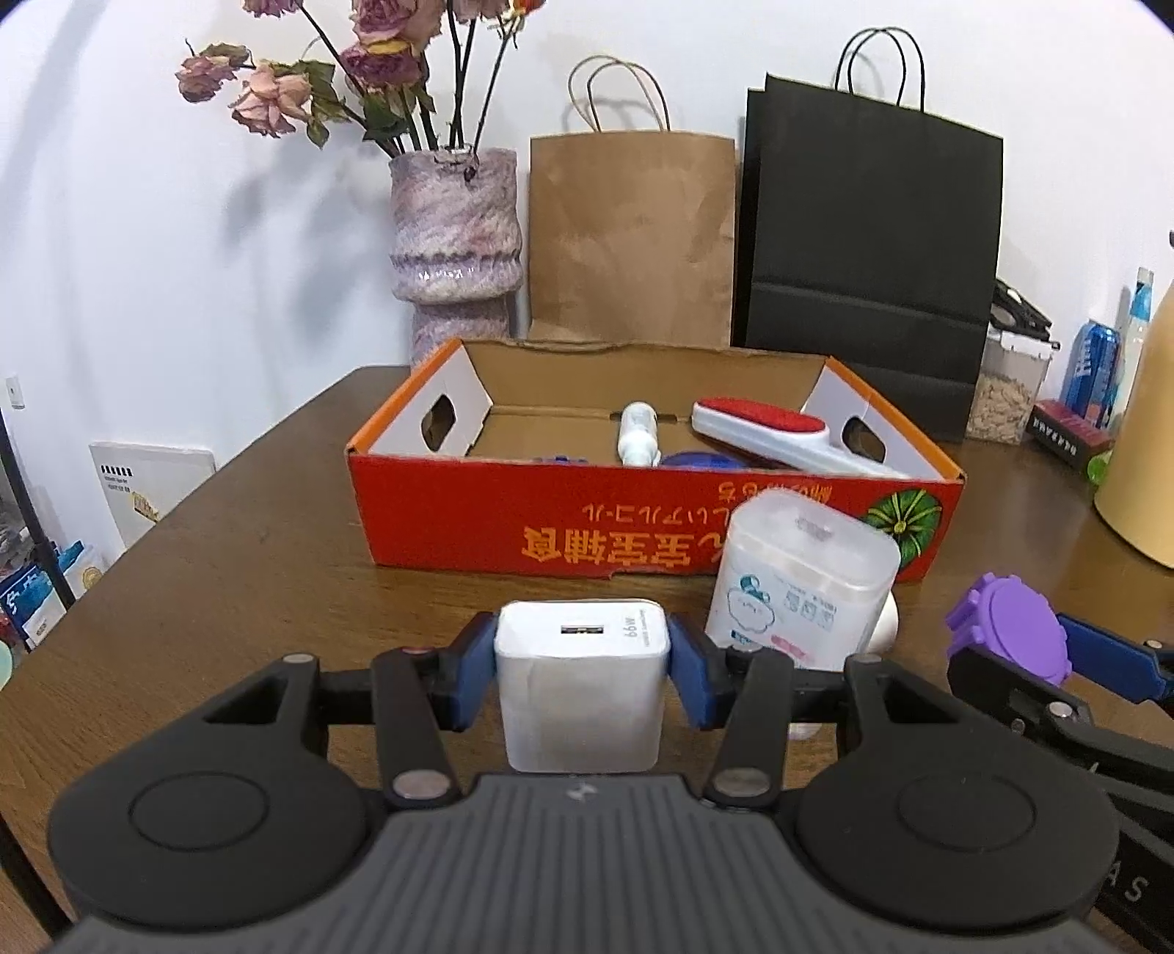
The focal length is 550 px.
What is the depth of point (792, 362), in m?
0.45
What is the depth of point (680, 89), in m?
0.45
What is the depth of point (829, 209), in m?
0.40
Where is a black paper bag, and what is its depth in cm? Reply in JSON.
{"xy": [874, 243], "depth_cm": 40.9}
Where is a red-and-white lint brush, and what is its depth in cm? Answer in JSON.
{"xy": [771, 434], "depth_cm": 35.9}
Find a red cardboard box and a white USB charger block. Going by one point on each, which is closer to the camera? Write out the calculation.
Red cardboard box: pixel (470, 514), depth ≈ 26.6 cm
White USB charger block: pixel (580, 683), depth ≈ 12.4 cm
Compare the depths: 12.4 < 26.6
Closer to the camera: white USB charger block
